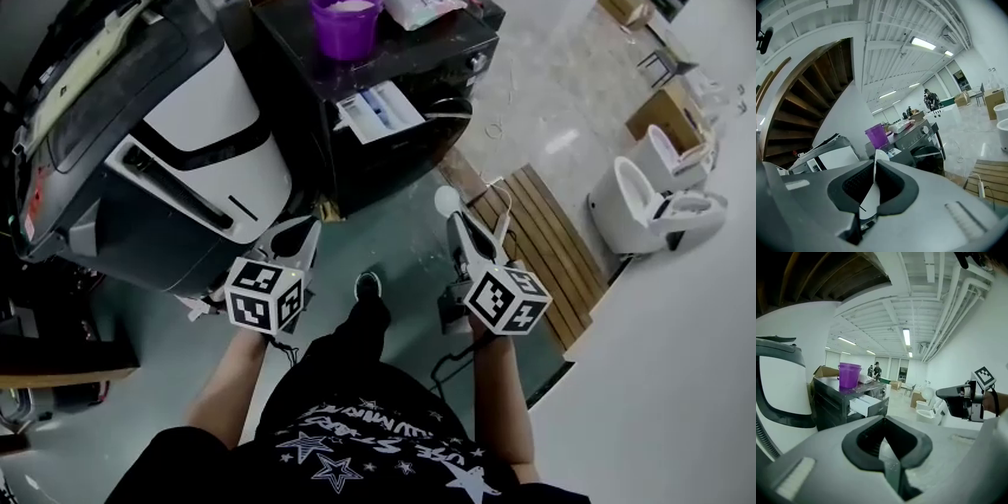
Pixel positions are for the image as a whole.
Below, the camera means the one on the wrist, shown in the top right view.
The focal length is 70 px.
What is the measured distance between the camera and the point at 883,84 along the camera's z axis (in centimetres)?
315.6

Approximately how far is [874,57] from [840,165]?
7.810ft

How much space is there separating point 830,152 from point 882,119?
15.285ft

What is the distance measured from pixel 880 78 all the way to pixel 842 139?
2836mm

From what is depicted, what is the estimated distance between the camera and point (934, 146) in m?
0.54

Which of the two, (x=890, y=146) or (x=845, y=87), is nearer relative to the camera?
(x=890, y=146)

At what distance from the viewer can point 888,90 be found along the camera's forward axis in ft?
13.41

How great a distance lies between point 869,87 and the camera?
283.1cm

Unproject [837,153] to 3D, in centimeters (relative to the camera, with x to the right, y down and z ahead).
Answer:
(-35.5, 23.0, 52.8)

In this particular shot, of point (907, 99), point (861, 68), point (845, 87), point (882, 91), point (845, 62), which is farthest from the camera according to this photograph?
point (907, 99)

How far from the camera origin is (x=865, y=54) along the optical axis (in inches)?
44.42

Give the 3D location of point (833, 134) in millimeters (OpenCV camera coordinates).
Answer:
(-1172, 205, 1592)

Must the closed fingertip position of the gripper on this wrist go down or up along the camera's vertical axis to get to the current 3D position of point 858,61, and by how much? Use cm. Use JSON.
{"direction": "up", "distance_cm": 140.6}

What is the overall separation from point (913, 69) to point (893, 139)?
12.796 feet

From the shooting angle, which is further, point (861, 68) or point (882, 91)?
point (882, 91)

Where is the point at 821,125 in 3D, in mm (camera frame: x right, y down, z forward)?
(-1474, -9, 1502)

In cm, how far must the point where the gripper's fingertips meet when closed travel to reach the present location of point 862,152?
187.3

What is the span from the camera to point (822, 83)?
95.3 centimetres

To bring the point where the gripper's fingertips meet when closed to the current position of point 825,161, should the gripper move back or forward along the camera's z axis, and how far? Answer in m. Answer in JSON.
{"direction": "forward", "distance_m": 0.344}

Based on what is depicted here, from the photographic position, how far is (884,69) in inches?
86.44

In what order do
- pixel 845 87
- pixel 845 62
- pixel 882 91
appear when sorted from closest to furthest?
pixel 845 62, pixel 845 87, pixel 882 91

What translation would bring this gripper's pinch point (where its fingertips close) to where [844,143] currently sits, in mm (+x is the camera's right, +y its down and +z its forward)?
(-331, 116, 531)

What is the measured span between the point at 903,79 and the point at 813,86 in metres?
3.88

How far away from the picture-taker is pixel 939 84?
4.00m

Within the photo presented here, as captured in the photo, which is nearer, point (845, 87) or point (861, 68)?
point (861, 68)

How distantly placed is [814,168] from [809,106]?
1180mm

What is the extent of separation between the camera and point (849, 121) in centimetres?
176.4
